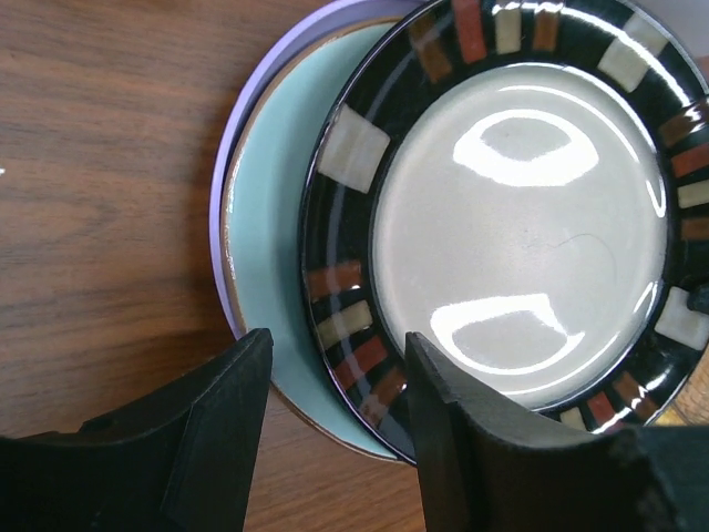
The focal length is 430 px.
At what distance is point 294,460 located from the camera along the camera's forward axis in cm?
20.2

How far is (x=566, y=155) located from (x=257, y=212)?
0.142 metres

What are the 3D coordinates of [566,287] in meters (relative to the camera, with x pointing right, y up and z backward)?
(0.098, -0.009, -0.205)

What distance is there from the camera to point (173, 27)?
0.161 meters

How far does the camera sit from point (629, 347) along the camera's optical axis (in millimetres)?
214

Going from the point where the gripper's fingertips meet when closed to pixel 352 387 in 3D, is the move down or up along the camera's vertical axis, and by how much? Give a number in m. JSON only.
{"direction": "down", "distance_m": 0.022}

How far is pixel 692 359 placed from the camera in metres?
0.204

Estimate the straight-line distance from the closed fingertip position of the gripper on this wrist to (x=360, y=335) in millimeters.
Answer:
24

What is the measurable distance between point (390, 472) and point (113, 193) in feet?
0.622

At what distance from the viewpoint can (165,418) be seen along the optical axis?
7.5 cm

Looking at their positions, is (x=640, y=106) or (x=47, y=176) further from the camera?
(x=640, y=106)

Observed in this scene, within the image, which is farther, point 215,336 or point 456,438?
point 215,336

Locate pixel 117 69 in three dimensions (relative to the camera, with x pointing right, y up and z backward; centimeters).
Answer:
(-8.7, 7.2, -15.3)

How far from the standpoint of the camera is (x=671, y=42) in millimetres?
181

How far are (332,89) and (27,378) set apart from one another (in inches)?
5.87

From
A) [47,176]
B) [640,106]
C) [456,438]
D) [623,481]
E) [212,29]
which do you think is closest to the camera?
[623,481]

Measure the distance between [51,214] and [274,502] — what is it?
15.3 cm

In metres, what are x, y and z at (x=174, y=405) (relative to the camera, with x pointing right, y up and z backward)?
(-0.036, -0.026, -0.082)

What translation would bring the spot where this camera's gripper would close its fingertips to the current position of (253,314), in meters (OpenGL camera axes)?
(-0.031, 0.008, -0.008)

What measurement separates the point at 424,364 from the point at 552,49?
0.486 feet

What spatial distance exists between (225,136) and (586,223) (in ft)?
0.544

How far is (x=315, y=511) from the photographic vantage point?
0.211m

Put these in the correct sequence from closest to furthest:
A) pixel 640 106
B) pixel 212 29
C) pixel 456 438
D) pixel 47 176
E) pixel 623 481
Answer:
1. pixel 623 481
2. pixel 456 438
3. pixel 47 176
4. pixel 212 29
5. pixel 640 106

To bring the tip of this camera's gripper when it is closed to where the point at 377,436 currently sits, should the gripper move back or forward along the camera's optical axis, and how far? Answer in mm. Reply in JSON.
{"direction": "forward", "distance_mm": 25}

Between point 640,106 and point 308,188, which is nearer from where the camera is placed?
point 308,188

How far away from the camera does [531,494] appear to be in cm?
5.0

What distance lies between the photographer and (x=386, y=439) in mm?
175
